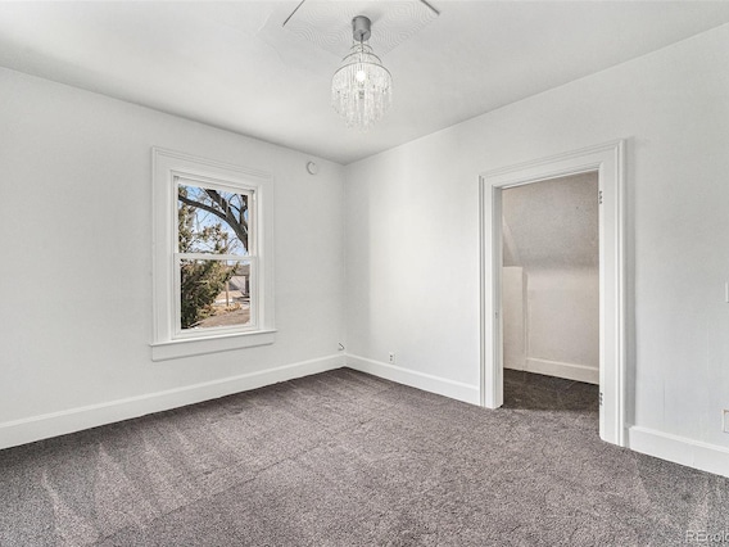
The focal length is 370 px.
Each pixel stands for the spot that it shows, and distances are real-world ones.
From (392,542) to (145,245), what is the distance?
282 cm

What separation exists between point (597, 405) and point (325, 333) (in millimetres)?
2816

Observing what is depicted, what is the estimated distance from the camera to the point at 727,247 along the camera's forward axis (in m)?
2.13

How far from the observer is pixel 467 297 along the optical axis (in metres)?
3.36

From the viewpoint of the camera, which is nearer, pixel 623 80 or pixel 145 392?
pixel 623 80

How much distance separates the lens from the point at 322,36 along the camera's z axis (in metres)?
2.14

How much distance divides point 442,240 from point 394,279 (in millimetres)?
738

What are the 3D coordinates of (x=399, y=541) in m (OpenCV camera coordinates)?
(0.15, 1.18, 1.62)

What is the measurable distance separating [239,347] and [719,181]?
383cm

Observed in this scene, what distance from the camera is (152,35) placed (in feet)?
6.96

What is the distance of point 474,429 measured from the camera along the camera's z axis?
110 inches

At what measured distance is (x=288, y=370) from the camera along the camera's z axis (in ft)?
13.2

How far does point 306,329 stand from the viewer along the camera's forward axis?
4253 mm

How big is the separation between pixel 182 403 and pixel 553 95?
398 cm

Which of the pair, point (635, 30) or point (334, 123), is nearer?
point (635, 30)

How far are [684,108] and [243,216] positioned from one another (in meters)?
3.61

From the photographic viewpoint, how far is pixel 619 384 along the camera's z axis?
8.21ft

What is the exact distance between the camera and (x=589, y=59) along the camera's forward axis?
2.44 m

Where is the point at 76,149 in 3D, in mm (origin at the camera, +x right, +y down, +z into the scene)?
(-2168, -930, 2727)

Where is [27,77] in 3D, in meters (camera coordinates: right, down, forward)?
(-2.36, -1.37, 2.53)

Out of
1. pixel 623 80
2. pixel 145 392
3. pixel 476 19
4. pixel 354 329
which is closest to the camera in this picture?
pixel 476 19

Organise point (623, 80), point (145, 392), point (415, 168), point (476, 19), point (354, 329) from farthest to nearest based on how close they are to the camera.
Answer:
point (354, 329) > point (415, 168) > point (145, 392) > point (623, 80) > point (476, 19)

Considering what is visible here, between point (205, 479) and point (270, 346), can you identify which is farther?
point (270, 346)
